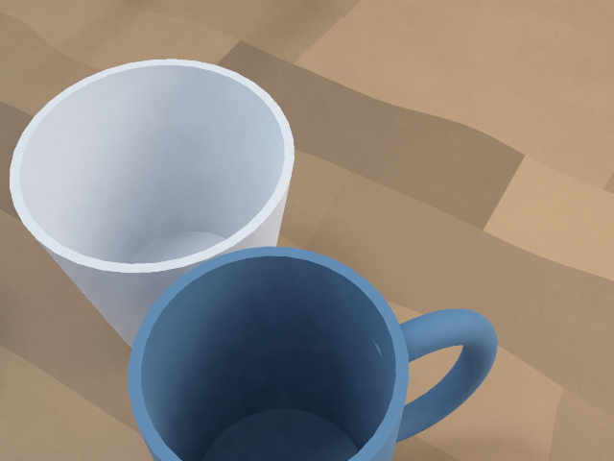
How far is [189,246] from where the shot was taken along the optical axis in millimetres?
318

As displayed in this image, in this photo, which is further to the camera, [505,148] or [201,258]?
[505,148]

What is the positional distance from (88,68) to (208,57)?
0.196 ft

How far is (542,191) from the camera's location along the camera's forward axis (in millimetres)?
339

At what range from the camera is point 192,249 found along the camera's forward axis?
31.7 centimetres

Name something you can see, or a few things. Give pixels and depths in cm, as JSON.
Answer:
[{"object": "cup", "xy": [152, 179], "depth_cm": 30.0}]

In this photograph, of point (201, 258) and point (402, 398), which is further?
point (201, 258)

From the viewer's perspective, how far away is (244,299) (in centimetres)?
21.4

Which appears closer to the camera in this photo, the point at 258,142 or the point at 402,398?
the point at 402,398

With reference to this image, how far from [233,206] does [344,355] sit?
0.098 meters

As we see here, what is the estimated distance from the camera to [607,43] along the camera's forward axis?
1.299 ft

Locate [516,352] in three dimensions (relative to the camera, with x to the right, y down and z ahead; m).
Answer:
(0.079, 0.046, 0.293)

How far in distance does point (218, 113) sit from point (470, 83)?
0.155m

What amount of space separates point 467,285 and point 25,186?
6.72 inches

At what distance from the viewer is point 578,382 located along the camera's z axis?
286mm

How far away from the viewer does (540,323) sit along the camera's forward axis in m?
0.301

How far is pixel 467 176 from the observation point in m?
0.345

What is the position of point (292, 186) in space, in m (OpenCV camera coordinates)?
(-0.007, -0.019, 0.342)
